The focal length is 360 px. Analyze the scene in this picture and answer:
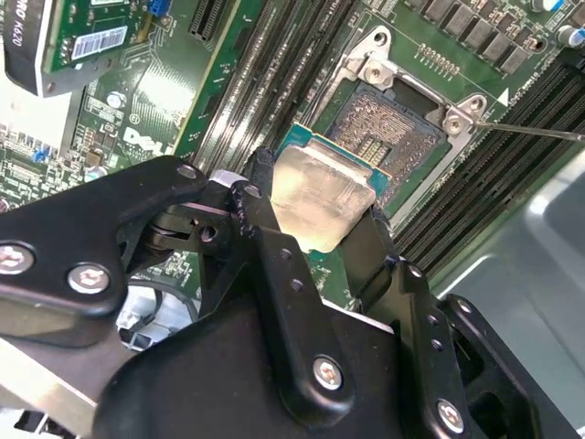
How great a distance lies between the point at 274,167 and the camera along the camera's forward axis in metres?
0.14

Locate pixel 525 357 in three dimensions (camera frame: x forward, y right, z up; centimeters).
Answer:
(16.4, 10.7, -6.4)

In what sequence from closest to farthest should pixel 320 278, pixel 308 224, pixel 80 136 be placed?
pixel 308 224, pixel 80 136, pixel 320 278

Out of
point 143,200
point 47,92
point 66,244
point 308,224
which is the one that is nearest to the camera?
point 66,244

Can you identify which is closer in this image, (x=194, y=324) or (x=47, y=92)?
(x=194, y=324)

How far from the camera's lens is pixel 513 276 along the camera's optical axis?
188 millimetres

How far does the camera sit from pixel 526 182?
0.19m

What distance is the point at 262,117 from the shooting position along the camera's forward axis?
0.17 meters

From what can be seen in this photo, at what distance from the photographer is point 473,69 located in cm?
16.0

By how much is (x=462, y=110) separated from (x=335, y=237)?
87mm

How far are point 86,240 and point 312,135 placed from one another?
88mm

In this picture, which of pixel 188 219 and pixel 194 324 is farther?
pixel 188 219

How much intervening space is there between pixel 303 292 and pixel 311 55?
118 mm

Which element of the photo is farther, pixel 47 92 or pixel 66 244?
pixel 47 92

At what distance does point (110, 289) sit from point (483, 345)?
3.71 inches

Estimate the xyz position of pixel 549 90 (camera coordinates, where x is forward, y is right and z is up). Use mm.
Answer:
(162, 117, 58)

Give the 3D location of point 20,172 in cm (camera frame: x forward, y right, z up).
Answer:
(19.4, -14.6, 2.5)

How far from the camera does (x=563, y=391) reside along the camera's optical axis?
0.14 metres

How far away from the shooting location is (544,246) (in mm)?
180

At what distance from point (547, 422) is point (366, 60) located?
13.9cm

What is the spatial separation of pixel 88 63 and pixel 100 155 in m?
0.07

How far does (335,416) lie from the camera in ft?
0.19

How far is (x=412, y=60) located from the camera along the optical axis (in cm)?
15.9
